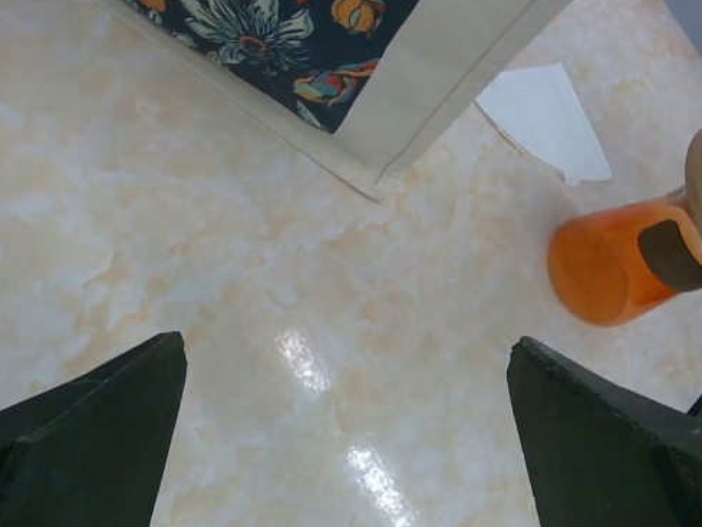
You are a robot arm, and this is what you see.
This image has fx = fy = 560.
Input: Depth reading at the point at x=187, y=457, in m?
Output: approx. 0.292 m
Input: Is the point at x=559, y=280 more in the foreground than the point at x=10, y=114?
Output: no
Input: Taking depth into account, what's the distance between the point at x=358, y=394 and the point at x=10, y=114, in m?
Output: approx. 0.256 m
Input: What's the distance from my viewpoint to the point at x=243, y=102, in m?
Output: approx. 0.368 m
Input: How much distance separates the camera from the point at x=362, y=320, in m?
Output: approx. 0.357 m
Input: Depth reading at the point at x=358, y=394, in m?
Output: approx. 0.342 m
